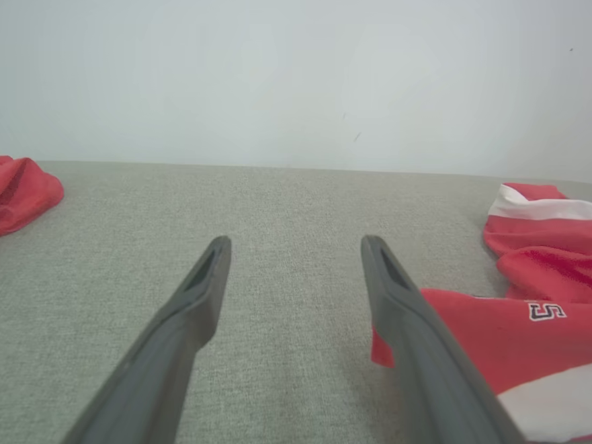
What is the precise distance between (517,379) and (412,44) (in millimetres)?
546

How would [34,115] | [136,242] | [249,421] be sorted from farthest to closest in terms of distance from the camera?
[34,115]
[136,242]
[249,421]

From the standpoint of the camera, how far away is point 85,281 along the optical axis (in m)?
0.215

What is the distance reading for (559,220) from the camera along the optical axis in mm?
275

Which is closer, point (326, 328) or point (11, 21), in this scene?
point (326, 328)

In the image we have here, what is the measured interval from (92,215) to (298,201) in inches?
7.51

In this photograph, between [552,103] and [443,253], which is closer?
[443,253]

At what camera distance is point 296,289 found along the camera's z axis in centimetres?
22.9

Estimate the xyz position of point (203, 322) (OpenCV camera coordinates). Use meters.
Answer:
(-0.024, 0.026, 0.083)

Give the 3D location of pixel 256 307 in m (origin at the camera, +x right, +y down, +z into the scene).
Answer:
(-0.026, 0.057, 0.211)

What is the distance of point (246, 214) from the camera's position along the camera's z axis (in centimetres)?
30.4

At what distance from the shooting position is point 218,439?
0.148 m

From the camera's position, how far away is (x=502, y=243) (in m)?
0.294

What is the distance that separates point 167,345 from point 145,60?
1.758 feet

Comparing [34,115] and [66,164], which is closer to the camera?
[66,164]

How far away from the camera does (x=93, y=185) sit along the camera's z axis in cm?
33.0

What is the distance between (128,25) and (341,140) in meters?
0.379

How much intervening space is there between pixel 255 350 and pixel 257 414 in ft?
0.117

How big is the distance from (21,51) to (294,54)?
1.305 feet

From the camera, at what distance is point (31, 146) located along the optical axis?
20.24 inches

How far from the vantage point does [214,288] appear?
0.289 feet

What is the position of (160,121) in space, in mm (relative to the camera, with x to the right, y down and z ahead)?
(-221, -165, 533)

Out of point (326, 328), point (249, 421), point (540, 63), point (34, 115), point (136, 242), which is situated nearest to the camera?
point (249, 421)
